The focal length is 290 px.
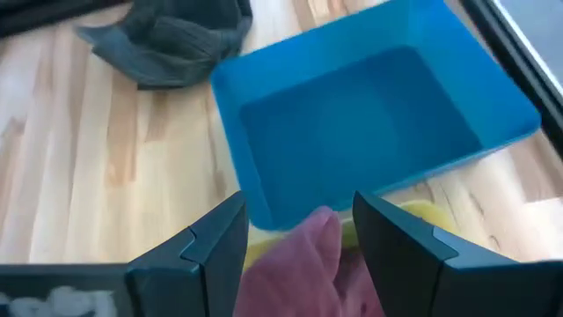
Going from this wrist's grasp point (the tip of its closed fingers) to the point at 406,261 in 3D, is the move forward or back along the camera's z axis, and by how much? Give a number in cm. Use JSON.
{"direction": "back", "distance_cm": 3.6}

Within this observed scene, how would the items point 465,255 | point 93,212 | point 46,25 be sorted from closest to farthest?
point 465,255 → point 93,212 → point 46,25

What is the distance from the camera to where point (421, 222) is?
0.259 feet

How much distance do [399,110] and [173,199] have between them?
0.902 feet

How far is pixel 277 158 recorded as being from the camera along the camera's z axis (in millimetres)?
323

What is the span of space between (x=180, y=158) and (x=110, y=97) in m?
0.16

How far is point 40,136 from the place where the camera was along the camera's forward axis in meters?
0.39

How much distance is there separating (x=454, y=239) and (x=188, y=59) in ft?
1.17

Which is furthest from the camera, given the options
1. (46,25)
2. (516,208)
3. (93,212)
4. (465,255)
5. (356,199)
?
(46,25)

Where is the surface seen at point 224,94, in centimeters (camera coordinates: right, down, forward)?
(-6.0, -7.1, 31.8)

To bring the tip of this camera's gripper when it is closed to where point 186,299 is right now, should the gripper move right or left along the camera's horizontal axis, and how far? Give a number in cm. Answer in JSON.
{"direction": "left", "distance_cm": 2.6}

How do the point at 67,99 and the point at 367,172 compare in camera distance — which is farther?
the point at 67,99

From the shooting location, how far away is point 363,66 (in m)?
0.35

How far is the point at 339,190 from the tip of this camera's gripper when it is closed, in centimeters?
19.7

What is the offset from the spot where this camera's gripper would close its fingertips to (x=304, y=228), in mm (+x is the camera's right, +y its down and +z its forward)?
(6, 27, 77)

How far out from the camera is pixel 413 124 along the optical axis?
12.24 inches

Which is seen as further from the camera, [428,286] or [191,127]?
[191,127]

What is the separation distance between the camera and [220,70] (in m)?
0.31

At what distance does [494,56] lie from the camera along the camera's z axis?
0.33m

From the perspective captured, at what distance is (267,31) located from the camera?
39.6 centimetres

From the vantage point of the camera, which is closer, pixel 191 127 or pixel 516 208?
pixel 516 208

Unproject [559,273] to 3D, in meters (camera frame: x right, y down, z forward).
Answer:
(0.038, 0.015, 0.038)

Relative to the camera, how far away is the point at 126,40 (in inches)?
14.03

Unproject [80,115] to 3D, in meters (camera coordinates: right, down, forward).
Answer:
(-0.277, -0.060, 0.396)

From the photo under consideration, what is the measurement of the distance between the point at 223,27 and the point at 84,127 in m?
0.23

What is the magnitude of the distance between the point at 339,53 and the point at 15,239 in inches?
17.59

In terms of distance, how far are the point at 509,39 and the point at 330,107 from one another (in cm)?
21.9
